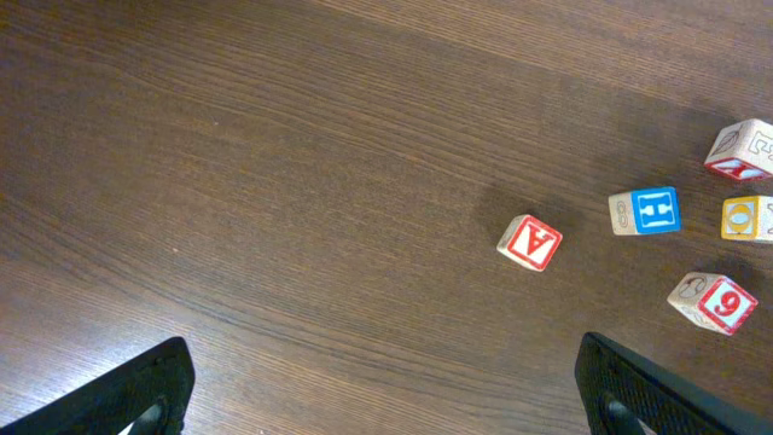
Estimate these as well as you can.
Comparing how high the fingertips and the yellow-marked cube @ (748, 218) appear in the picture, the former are lower.
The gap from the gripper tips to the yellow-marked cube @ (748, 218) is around 31.1cm.
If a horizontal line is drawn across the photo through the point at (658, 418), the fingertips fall above it.
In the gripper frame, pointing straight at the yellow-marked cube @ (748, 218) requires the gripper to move down.
